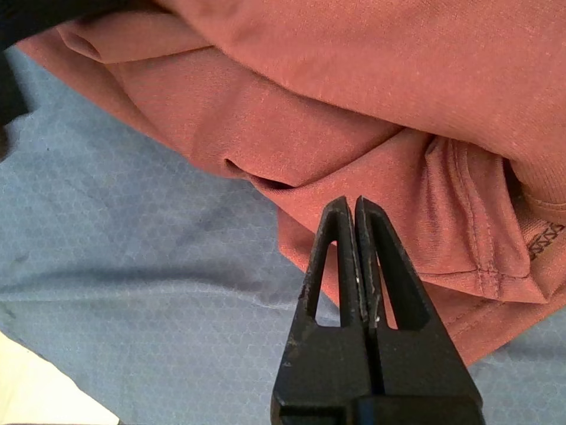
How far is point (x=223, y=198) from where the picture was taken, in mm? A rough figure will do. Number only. 224
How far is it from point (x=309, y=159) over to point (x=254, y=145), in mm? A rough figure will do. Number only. 25
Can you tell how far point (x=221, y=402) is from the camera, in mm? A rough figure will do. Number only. 229
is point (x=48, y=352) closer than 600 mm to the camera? yes
